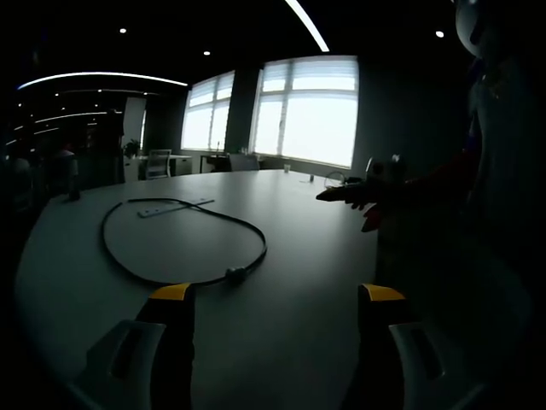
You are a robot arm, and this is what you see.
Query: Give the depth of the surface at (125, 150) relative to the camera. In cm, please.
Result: 266.7 centimetres
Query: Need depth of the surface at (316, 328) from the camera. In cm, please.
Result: 18.6 centimetres
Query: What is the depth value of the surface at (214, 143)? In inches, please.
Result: 146.0 inches
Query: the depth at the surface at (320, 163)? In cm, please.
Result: 248.3 centimetres
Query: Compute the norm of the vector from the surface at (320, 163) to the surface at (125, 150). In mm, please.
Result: 3826 millimetres
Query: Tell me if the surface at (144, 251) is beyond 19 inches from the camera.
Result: no
